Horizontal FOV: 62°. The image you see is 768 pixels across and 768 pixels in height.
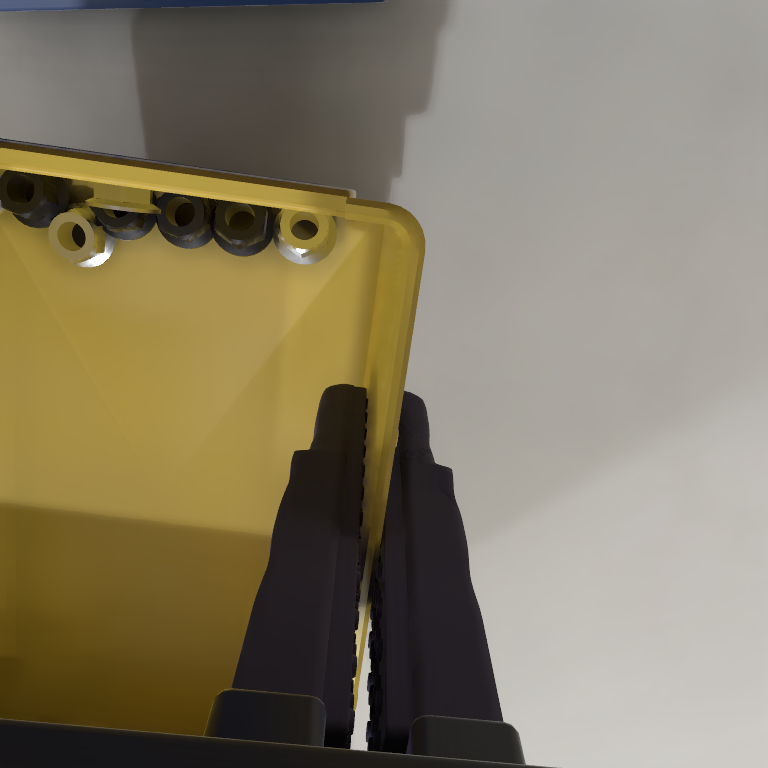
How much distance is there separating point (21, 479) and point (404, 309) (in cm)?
20.2

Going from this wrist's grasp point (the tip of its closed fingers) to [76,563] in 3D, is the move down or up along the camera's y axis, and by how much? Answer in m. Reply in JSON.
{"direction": "down", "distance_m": 0.060}

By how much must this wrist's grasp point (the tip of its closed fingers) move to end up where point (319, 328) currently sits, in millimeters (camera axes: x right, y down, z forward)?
(-19, -28, 50)

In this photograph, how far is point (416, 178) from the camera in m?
0.248

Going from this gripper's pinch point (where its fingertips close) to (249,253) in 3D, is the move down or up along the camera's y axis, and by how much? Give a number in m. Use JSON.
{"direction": "up", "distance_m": 0.050}

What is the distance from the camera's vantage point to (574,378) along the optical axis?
0.277 m

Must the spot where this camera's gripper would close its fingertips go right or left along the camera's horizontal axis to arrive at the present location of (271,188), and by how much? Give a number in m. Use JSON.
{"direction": "left", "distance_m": 0.022}

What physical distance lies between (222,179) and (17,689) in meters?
0.239

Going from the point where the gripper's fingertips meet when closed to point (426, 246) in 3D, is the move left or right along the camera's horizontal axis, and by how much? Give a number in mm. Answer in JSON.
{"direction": "right", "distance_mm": 21}

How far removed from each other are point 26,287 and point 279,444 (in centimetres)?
10.0

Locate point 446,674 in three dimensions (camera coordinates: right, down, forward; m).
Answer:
(0.008, 0.036, 0.080)

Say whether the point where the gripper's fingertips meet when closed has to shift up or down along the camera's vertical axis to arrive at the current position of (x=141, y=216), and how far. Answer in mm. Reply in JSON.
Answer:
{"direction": "up", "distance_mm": 61}

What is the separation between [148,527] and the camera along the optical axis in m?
0.241

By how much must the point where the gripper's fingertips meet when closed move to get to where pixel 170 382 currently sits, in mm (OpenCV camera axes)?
(-71, -9, 56)

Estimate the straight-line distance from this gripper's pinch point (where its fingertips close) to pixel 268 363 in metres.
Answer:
0.067

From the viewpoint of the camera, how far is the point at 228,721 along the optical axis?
0.067 metres

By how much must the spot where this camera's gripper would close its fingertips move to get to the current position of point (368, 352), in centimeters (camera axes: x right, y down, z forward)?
(-0.2, -1.9, 4.8)

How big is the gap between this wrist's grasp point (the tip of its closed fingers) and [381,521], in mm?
65

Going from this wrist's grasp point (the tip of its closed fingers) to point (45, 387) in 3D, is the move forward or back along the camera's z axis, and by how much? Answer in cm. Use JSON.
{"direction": "forward", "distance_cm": 5.7}

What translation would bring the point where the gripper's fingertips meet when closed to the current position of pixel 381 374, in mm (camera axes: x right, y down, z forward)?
(3, -10, -56)
